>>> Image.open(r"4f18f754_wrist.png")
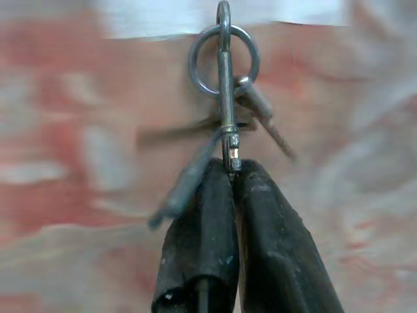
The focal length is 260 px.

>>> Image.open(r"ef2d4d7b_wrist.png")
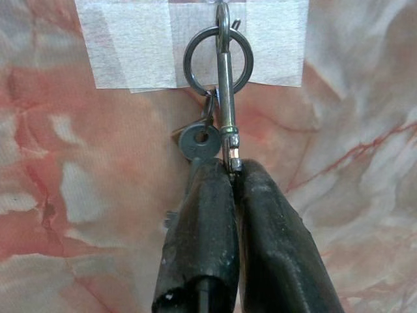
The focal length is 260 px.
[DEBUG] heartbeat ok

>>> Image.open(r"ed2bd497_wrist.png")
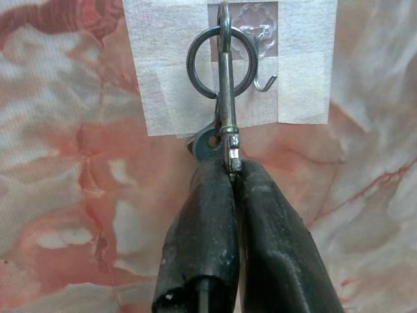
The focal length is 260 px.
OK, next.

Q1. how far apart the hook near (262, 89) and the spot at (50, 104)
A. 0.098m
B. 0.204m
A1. A. 0.098m

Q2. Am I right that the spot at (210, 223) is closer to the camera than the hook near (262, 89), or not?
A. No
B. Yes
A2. B. Yes

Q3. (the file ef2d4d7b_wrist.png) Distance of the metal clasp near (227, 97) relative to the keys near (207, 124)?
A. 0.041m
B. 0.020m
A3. B. 0.020m

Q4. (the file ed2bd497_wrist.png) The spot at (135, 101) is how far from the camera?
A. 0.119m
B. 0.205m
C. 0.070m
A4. A. 0.119m

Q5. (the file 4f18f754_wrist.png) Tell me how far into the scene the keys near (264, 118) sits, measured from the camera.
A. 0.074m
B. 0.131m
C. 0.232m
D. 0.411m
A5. B. 0.131m

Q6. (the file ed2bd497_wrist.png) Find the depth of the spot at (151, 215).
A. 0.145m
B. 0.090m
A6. A. 0.145m

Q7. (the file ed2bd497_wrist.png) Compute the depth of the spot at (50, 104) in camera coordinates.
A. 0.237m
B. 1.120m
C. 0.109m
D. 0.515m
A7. C. 0.109m

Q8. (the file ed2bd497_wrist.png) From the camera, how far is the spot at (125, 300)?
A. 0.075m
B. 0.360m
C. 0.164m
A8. C. 0.164m

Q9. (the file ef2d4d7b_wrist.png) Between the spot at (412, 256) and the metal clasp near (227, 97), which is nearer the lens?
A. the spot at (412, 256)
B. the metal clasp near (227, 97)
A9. B. the metal clasp near (227, 97)

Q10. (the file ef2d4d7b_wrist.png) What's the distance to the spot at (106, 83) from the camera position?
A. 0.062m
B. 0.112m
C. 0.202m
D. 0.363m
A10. B. 0.112m

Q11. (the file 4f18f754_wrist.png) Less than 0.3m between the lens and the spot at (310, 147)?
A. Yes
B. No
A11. A. Yes

